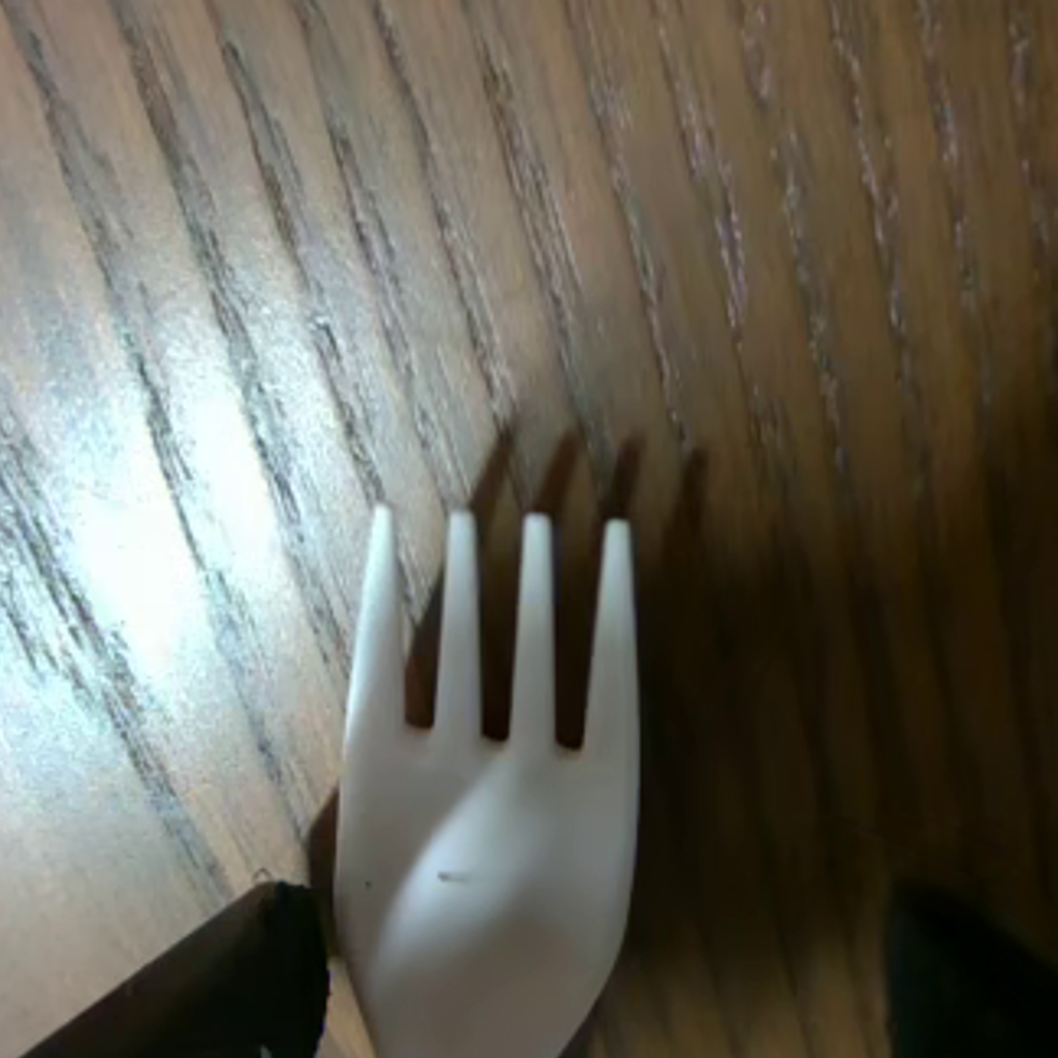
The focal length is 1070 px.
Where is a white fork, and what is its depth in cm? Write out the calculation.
Position in the image: (491, 824)
Edge pixels: (340, 828), (633, 842)
Size in pixels = √((633 − 340)² + (842 − 828)²) = 293 px
Physical size ≈ 2.4 cm
Depth = focal length × physical size / size in pixels = 1070 × 2.4 / 293 = 8.8 cm
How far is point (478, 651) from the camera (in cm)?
8.1
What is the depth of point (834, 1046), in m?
0.096
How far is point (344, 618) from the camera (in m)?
0.084
